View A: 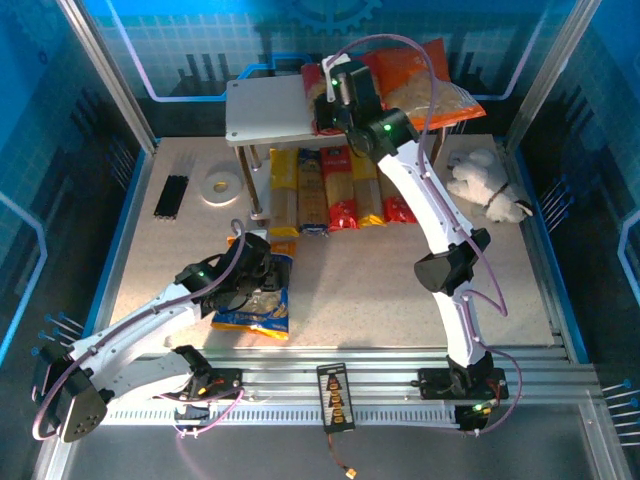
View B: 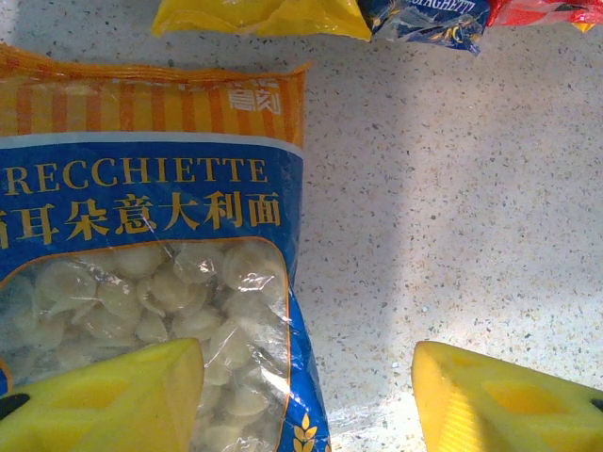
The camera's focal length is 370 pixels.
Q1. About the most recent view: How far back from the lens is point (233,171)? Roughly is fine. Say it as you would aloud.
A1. sixteen centimetres

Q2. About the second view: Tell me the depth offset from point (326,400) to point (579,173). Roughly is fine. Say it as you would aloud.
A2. eight centimetres

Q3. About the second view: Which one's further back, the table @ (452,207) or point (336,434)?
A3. the table @ (452,207)

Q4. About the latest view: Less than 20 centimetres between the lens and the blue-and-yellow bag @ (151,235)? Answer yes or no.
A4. yes

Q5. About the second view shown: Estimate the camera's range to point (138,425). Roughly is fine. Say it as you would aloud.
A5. six centimetres

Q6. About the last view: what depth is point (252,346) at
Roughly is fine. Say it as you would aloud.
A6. seventeen centimetres

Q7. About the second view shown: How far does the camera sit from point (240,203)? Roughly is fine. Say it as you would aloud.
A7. sixteen centimetres

